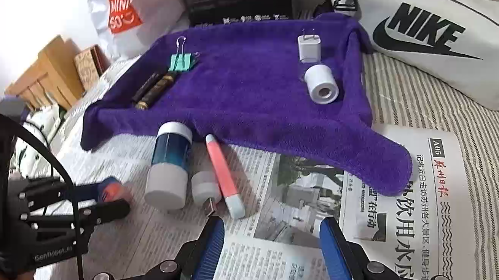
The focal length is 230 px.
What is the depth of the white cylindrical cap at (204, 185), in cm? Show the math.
Physical size ~ 2.2 cm
Endpoints: (202, 171), (207, 199)
Apparent size = sqrt((207 - 202)**2 + (199 - 171)**2) = 28 px
Depth = focal length * physical size / apparent size = 230 * 2.2 / 28 = 18.1 cm
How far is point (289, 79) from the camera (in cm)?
26.1
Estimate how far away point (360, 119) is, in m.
0.162
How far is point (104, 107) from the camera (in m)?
0.253
